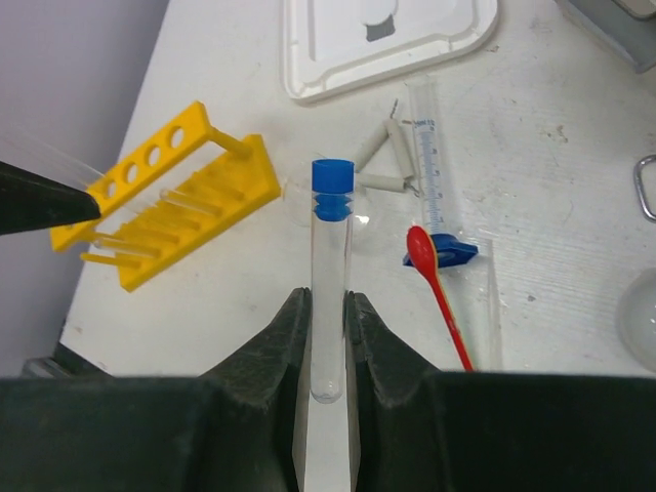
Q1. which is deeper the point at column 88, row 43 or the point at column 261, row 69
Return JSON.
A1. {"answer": "point at column 88, row 43"}

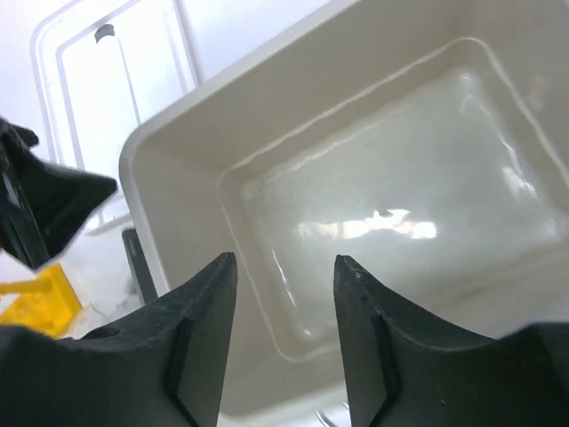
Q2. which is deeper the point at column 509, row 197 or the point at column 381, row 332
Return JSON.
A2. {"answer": "point at column 509, row 197"}

